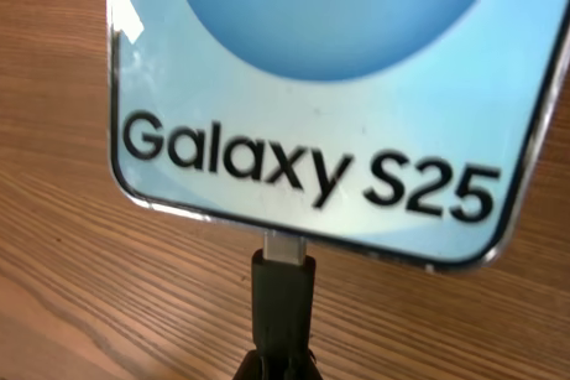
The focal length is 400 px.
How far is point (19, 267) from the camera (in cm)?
40.3
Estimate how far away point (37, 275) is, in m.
0.393
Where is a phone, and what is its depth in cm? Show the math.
Location: (330, 121)
Opposite edges: (110, 134), (544, 134)
Size in the image = 544 - 110 = 434 px
True size ≈ 7.0 cm
Distance from the camera = focal length · true size / size in the image = 400 · 7.0 / 434 = 6.5 cm
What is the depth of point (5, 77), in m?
0.395
